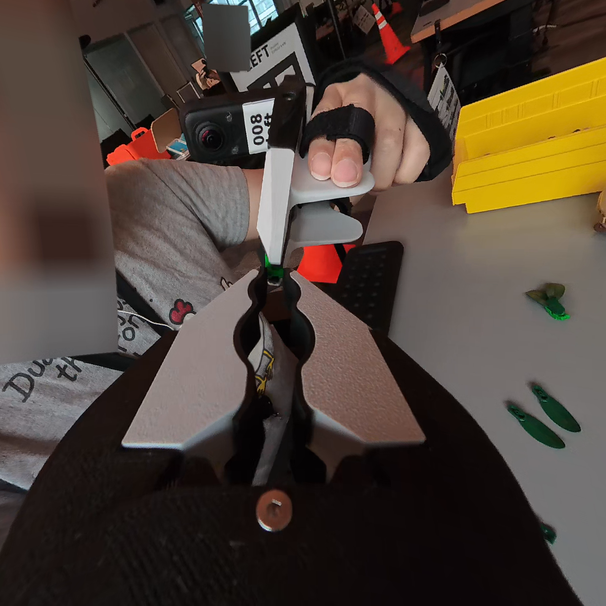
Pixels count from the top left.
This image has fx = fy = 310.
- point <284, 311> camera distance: 0.698 meters
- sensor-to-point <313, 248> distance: 1.599 meters
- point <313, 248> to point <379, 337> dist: 1.534 meters
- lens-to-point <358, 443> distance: 0.066 meters
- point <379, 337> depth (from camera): 0.095 meters
